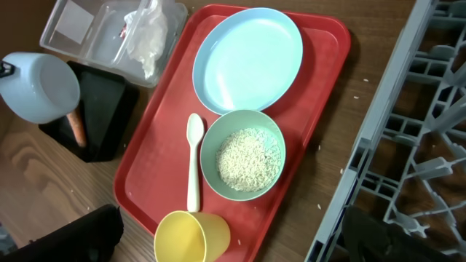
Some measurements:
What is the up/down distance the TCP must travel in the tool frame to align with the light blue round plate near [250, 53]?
Target offset 2.6 centimeters up.

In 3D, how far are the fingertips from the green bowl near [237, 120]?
About 24.4 centimeters from the green bowl.

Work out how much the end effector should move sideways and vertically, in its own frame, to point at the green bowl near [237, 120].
The gripper should go 0.8 centimeters right and 5.5 centimeters down.

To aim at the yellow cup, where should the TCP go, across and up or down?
5.5 centimeters left and 20.2 centimeters down.

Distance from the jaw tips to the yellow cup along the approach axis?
Approx. 16.1 centimeters.

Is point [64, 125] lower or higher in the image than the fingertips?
In the image, point [64, 125] appears higher than the fingertips.

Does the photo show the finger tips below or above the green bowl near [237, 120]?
In the photo, the finger tips are below the green bowl near [237, 120].

